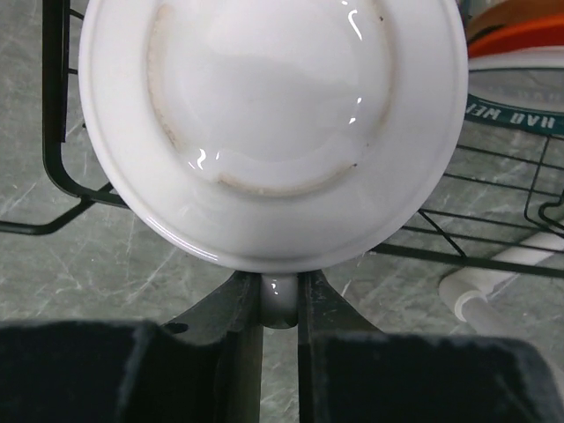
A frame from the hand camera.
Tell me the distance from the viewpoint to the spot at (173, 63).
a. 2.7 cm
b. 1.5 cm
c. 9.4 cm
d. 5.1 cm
c
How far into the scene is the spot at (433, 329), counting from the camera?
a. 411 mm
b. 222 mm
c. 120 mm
a
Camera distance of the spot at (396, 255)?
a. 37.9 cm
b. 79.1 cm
a
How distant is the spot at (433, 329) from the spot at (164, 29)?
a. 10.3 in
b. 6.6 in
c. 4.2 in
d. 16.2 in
d
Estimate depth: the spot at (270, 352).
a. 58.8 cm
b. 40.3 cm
b
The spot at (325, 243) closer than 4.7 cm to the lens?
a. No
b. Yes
a
